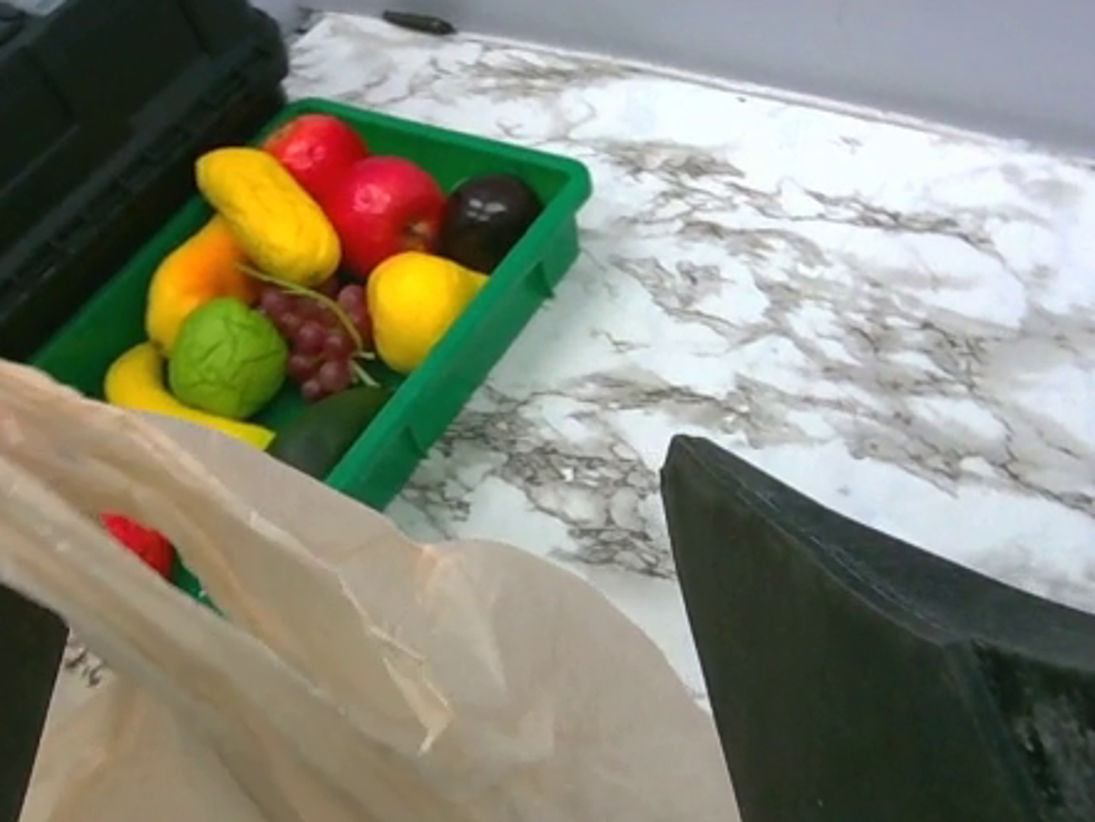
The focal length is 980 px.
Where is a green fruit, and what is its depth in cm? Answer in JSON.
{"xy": [227, 356], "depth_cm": 54.4}
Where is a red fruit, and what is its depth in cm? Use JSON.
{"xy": [388, 204], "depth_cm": 57.4}
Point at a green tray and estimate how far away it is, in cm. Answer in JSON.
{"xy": [425, 398], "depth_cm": 49.2}
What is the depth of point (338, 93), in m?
0.793
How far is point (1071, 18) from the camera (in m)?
0.499
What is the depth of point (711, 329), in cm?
53.5
